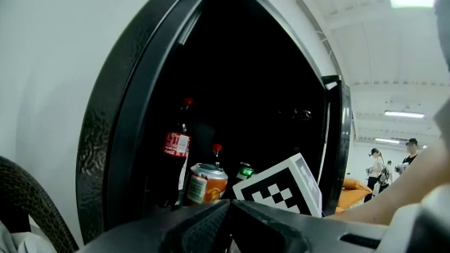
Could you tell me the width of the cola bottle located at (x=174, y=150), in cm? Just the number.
5.0
